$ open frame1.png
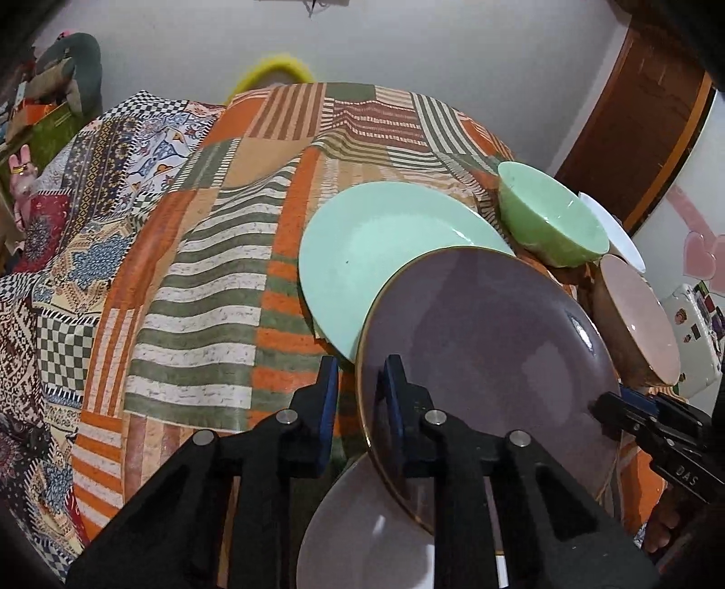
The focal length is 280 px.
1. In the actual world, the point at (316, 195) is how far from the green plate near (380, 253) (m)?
~0.080 metres
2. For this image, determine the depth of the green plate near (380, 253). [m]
~0.210 metres
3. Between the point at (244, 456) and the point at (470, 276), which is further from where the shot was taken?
The point at (470, 276)
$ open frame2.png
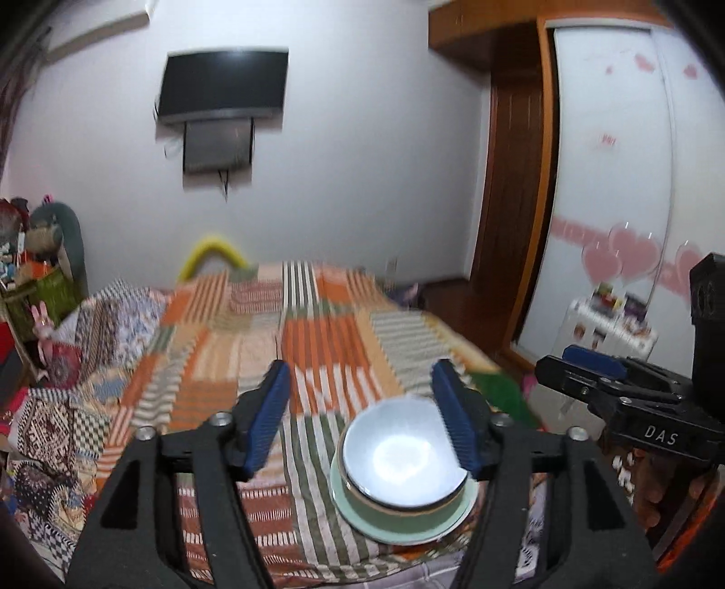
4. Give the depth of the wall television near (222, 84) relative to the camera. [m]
~1.038 metres
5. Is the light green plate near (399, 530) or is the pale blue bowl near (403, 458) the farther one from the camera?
The pale blue bowl
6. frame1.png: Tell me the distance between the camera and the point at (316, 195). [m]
~0.231 metres
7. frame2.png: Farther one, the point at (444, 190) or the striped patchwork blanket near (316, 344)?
The point at (444, 190)
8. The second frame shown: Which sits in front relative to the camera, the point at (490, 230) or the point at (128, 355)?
The point at (128, 355)
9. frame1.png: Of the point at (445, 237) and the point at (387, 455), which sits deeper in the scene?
The point at (445, 237)
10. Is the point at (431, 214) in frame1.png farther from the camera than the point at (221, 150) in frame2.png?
No
